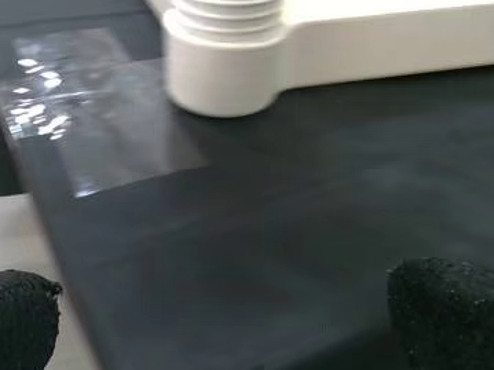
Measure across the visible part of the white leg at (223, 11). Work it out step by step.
Physical size ≈ 4.6 cm
Opposite edges: (168, 11), (281, 11)
Size in the image = 281 - 168 = 113 px
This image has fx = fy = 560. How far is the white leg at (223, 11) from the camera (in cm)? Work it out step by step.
Depth = focal length × physical size / size in the image = 560 × 4.6 / 113 = 22.8 cm
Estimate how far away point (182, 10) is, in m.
0.22
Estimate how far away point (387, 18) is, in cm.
25.2
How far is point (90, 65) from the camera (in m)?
0.27
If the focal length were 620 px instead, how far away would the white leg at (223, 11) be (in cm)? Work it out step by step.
Depth = focal length × physical size / size in the image = 620 × 4.6 / 113 = 25.2 cm
